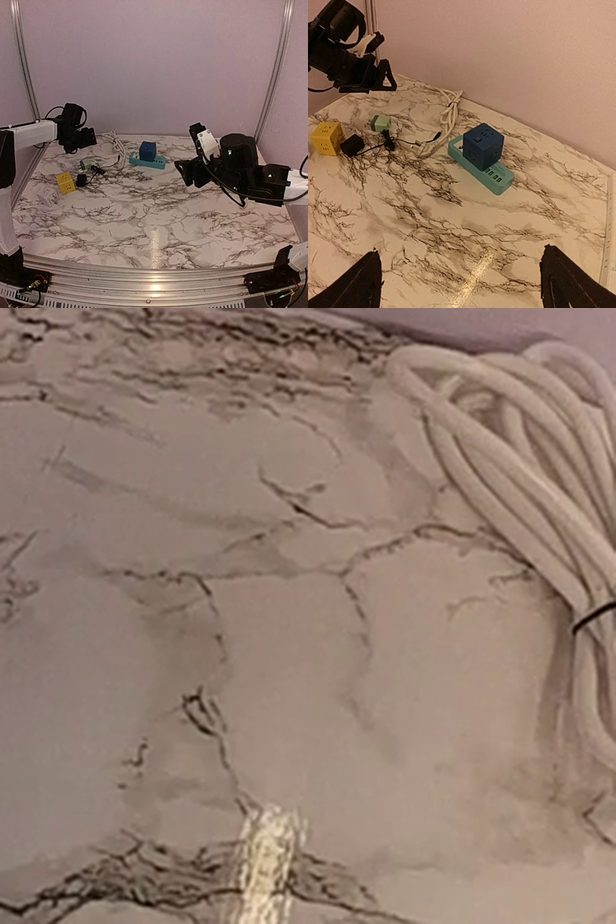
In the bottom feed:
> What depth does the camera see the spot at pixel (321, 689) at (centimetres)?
23.0cm
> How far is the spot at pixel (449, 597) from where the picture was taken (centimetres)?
25.1cm
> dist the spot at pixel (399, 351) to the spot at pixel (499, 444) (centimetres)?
4.5cm
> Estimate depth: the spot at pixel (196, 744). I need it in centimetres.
21.6cm
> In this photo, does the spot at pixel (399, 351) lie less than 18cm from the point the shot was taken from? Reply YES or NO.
NO
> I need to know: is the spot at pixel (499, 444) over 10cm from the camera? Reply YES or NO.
YES
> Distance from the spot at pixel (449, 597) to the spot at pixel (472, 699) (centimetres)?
3.2cm
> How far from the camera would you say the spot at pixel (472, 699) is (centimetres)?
24.0cm
